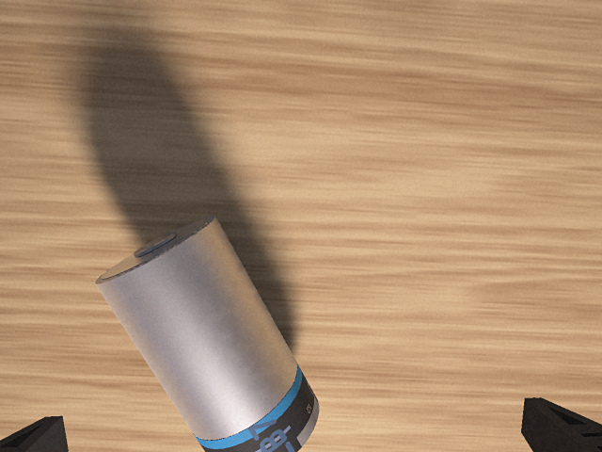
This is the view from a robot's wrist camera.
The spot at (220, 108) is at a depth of 116 mm.
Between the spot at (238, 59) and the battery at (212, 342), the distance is 73 mm.
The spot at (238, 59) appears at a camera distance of 113 mm.
